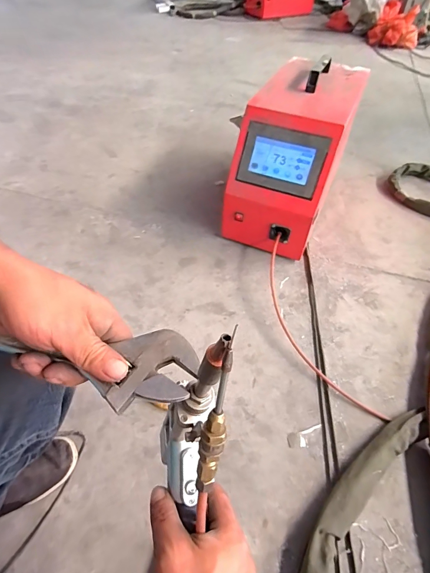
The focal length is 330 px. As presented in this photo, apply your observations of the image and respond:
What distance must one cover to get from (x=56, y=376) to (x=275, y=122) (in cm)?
78.4

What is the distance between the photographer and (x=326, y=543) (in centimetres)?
54.3

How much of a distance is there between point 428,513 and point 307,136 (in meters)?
0.817

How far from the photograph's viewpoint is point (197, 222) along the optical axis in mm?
1074

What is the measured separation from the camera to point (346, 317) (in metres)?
0.865

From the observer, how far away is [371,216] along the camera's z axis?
3.747 feet

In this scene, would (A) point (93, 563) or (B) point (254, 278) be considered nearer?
(A) point (93, 563)

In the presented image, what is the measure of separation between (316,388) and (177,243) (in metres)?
0.560

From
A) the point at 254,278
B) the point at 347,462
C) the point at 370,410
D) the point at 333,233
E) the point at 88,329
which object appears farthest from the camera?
the point at 333,233

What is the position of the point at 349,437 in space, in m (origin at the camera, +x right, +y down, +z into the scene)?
(0.273, 0.308, 0.680)

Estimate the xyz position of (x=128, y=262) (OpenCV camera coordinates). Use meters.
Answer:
(-0.249, -0.070, 0.956)

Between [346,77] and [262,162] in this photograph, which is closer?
[262,162]

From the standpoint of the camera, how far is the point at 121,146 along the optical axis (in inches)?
54.33

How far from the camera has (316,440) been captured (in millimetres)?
672

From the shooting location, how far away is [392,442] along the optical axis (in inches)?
25.53

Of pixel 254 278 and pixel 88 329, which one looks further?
pixel 254 278

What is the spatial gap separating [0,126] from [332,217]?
1651 mm

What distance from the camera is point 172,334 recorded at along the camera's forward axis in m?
0.289

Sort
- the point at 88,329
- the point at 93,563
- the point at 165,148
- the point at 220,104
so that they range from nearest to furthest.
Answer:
1. the point at 88,329
2. the point at 93,563
3. the point at 165,148
4. the point at 220,104

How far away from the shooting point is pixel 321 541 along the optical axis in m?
0.542

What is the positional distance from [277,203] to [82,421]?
69.2 cm

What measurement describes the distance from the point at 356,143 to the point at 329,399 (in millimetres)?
1200

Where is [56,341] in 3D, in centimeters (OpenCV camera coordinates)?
(-11.6, 4.0, 24.4)
